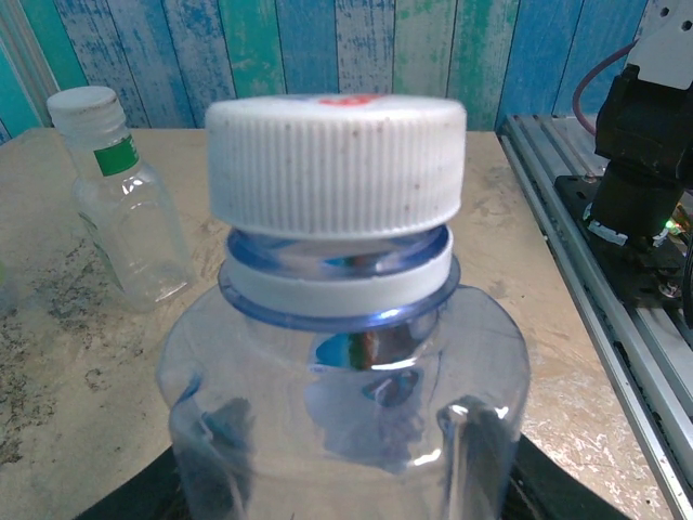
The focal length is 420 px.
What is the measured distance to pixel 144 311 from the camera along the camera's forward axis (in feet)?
1.121

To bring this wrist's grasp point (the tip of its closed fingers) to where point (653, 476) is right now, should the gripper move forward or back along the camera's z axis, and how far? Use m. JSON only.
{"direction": "forward", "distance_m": 0.140}

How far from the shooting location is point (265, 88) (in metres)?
0.649

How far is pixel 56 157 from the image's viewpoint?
1.863ft

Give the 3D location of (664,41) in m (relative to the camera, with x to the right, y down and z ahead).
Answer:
(0.218, -0.151, 0.289)

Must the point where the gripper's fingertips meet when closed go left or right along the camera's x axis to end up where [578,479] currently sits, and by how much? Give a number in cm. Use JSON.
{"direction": "right", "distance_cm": 12.8}

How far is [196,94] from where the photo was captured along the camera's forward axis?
26.19 inches

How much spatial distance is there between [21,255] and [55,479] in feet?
0.840

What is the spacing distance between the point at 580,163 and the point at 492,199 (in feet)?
0.510

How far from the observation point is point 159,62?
63.8 centimetres

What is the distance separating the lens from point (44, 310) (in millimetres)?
346

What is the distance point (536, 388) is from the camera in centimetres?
27.9

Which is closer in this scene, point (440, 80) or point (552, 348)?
point (552, 348)

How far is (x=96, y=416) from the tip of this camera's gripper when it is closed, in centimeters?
24.8

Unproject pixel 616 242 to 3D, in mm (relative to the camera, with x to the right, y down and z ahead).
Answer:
(242, -17, 378)

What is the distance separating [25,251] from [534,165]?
0.570 metres

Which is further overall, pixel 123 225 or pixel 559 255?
pixel 559 255

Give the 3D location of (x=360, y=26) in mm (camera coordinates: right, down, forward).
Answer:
(16, -324, 582)

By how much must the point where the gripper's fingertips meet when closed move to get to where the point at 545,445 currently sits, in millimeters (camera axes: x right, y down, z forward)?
(116, 77, 154)

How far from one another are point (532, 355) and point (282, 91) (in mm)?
534

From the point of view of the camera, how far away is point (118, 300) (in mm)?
353

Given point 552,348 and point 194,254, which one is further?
point 194,254

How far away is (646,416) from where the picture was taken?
26.7 cm

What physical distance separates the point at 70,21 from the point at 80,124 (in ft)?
1.682

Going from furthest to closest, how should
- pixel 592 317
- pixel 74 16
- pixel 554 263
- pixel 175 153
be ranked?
pixel 74 16 > pixel 175 153 > pixel 554 263 > pixel 592 317

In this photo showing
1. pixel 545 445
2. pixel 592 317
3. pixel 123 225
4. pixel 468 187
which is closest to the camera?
pixel 545 445

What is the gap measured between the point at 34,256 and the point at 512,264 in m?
0.449
